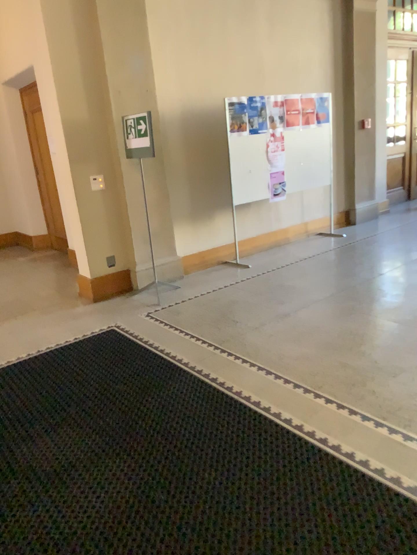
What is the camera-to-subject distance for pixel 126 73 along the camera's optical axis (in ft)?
14.9

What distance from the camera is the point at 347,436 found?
2359 mm

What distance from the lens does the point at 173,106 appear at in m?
4.96

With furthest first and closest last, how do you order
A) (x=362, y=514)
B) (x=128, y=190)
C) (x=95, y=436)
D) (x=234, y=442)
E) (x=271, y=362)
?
(x=128, y=190)
(x=271, y=362)
(x=95, y=436)
(x=234, y=442)
(x=362, y=514)

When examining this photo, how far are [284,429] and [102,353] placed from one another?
1697 millimetres

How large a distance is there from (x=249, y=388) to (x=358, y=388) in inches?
25.7

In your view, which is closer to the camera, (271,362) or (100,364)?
(271,362)

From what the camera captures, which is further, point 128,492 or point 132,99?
point 132,99

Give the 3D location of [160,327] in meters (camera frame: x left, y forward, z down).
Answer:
(0.41, 4.00, 0.49)

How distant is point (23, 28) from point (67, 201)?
1773mm

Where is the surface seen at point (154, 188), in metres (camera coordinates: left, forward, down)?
(0.58, 4.98, -0.89)

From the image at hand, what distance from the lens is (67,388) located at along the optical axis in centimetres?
311

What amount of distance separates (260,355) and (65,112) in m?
2.94

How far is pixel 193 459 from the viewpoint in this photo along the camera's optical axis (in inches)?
91.0

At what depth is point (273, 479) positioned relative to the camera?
2.12 metres

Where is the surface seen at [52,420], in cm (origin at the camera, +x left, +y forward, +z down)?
(93, 276, 89)

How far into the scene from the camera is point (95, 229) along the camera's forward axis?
4.75m

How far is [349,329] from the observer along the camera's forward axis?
11.7 ft

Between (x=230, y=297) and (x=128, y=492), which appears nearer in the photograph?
(x=128, y=492)

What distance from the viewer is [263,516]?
192 centimetres

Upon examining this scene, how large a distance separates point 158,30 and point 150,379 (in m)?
3.65

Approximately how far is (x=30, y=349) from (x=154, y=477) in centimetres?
201

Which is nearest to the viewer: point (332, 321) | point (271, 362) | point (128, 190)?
point (271, 362)
